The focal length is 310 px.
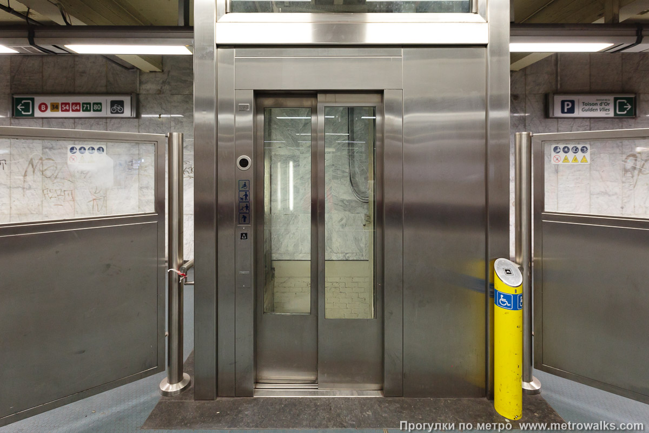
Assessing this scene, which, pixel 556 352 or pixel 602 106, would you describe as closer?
pixel 556 352

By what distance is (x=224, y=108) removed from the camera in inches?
90.6

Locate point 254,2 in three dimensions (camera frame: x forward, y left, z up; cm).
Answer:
(238, 54, 165)

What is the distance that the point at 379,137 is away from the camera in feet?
7.88

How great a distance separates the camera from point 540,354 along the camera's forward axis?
7.70 ft

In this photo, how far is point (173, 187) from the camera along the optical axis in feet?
7.73

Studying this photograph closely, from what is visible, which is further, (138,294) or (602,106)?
(602,106)

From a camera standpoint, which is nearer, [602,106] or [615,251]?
[615,251]

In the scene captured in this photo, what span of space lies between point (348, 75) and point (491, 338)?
225cm

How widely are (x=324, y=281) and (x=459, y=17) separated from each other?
2.25 m

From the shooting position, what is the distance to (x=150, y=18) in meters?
4.75

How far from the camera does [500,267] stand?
218 cm

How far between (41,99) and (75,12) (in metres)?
2.02

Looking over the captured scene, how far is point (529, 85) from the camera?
5332 mm

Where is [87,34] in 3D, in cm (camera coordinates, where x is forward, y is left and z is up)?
(339, 260, 199)

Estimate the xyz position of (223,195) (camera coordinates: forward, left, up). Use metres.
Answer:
(2.32, 0.76, 0.16)

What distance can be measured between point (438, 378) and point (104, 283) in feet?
8.18

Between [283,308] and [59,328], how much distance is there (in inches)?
57.2

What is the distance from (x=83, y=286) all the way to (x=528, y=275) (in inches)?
124

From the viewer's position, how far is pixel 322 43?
7.56 feet

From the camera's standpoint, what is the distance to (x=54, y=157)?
1.94m
